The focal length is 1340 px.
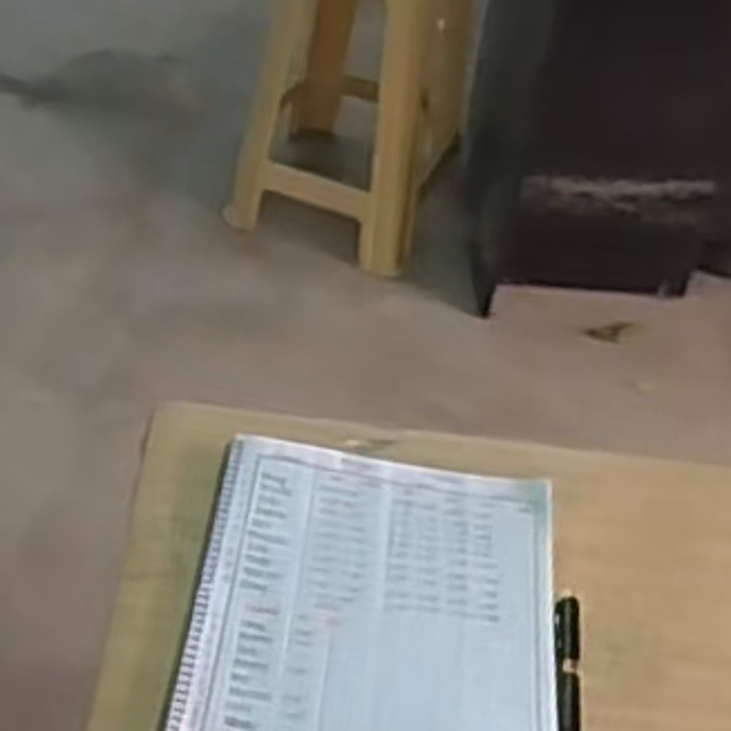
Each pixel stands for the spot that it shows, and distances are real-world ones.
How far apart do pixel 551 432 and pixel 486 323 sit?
1.050 feet

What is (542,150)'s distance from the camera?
282.6 centimetres

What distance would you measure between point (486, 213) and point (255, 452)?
6.766ft

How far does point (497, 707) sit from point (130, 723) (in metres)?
0.218

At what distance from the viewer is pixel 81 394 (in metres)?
2.526

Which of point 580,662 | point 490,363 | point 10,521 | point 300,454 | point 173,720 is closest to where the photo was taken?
point 173,720

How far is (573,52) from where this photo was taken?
2.692 metres

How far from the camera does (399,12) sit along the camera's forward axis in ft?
9.028

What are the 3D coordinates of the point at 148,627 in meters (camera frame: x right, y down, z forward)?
(-0.134, 0.161, 0.822)

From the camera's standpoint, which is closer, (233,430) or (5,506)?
(233,430)

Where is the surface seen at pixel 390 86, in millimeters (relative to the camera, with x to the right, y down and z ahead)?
(53, -601, 2860)

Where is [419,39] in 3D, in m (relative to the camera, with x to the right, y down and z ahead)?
(0.115, -0.699, 2.849)

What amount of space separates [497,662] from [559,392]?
77.56 inches

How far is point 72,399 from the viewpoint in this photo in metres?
2.501

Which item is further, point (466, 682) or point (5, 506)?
point (5, 506)

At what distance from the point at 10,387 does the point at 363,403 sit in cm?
69.3

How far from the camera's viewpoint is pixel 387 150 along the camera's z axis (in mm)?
2931

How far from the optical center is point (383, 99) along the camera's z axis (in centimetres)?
285.2

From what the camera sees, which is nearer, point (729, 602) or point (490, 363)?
point (729, 602)

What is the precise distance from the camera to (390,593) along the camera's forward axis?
2.856 ft

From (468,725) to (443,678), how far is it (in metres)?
0.036

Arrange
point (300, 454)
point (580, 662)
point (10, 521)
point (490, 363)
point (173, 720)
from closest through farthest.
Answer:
point (173, 720) < point (580, 662) < point (300, 454) < point (10, 521) < point (490, 363)

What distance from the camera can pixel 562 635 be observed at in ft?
2.851
